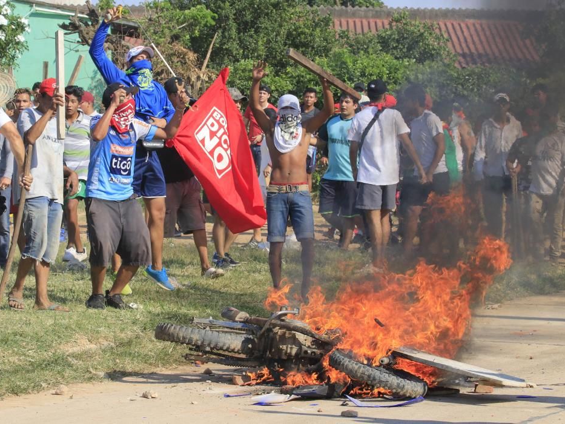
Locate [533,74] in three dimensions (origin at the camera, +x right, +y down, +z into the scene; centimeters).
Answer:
(209, -114, 1518)

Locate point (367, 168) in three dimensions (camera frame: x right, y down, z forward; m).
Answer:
(0.96, -0.49, 20.51)

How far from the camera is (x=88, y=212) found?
15.9 m

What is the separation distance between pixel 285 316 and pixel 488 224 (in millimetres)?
6370

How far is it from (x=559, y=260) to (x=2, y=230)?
7.81 m

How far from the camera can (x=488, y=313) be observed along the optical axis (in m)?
17.7

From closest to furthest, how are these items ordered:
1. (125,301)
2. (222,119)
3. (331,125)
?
(125,301) → (222,119) → (331,125)

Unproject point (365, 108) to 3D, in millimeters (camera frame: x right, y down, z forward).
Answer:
(944, -1182, 20811)

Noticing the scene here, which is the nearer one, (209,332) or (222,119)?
(209,332)

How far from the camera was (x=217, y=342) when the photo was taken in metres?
12.0

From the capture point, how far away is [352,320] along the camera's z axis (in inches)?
482

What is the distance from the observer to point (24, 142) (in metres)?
15.7

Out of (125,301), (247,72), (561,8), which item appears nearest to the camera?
(561,8)

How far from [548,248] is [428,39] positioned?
19982 millimetres

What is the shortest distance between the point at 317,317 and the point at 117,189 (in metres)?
3.91

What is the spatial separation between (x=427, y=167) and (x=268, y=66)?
21.5 metres

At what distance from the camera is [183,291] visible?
706 inches

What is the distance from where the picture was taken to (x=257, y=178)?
781 inches

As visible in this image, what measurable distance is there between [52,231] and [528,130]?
743 cm

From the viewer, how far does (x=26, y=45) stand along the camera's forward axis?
37006mm

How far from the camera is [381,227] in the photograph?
2069cm

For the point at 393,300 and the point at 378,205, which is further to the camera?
the point at 378,205
